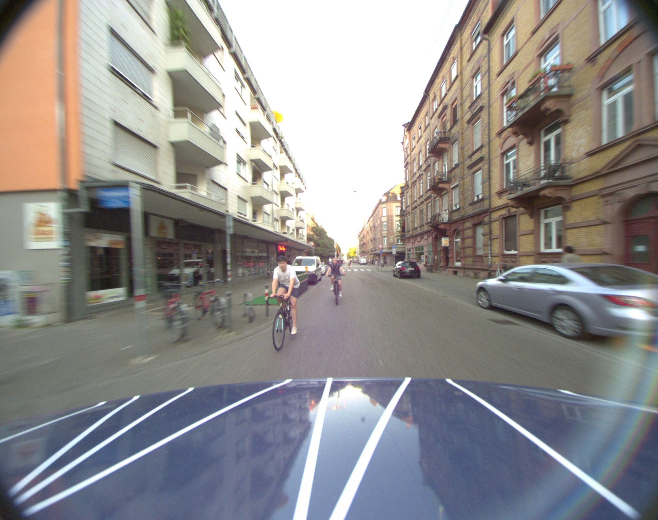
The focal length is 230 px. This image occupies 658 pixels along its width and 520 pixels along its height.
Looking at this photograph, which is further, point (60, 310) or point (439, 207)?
point (439, 207)

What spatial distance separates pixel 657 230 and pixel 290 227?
89.2 feet

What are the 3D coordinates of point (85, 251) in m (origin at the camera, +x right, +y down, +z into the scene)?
(-6.92, -0.32, 6.54)

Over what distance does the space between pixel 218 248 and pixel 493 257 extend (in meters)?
16.5

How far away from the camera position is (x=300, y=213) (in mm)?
35217

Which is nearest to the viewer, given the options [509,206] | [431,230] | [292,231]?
[509,206]

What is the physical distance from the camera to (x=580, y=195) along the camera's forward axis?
887 cm

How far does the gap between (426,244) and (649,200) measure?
18.8 metres

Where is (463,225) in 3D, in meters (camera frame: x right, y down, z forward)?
(10.08, -2.79, 17.50)

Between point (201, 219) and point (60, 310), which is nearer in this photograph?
point (60, 310)

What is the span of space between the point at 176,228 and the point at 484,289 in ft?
39.4

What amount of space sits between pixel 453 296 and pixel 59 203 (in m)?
13.7

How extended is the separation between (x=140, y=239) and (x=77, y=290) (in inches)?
99.6

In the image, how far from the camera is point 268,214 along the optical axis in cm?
2098

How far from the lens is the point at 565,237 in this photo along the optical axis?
9500 millimetres

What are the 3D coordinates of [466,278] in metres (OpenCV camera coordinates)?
(10.15, 1.21, 17.26)

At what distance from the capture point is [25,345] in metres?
4.98

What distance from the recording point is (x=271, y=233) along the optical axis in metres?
16.6

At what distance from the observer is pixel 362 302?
9426 millimetres

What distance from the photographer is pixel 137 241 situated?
26.9 feet

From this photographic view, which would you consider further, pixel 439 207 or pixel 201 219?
pixel 439 207

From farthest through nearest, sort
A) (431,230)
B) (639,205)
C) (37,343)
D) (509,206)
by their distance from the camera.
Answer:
1. (431,230)
2. (509,206)
3. (639,205)
4. (37,343)

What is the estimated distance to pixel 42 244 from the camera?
19.7ft
